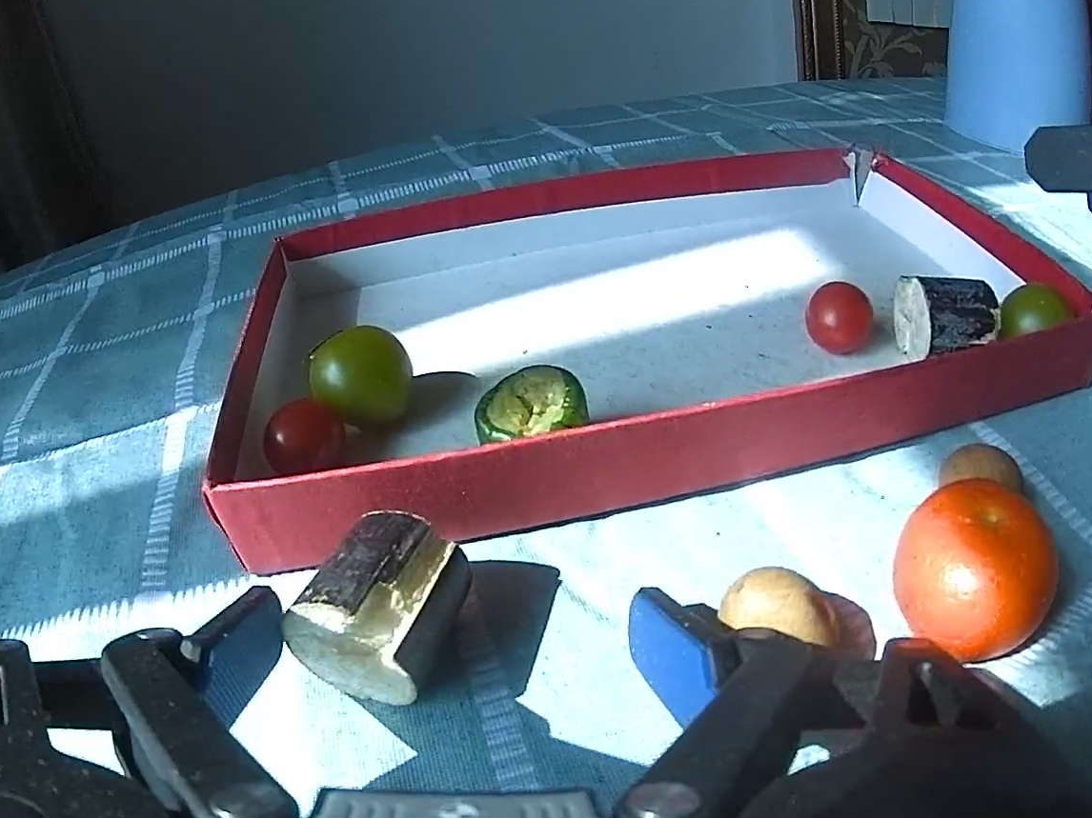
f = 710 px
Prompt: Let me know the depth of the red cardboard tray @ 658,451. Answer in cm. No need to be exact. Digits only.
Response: 18

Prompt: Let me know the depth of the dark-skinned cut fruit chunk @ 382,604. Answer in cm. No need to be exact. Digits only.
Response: 14

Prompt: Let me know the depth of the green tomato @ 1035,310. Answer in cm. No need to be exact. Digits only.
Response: 19

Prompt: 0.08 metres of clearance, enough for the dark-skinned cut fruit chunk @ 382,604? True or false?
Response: true

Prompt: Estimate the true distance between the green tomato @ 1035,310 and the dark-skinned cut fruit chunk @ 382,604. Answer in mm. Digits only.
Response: 243

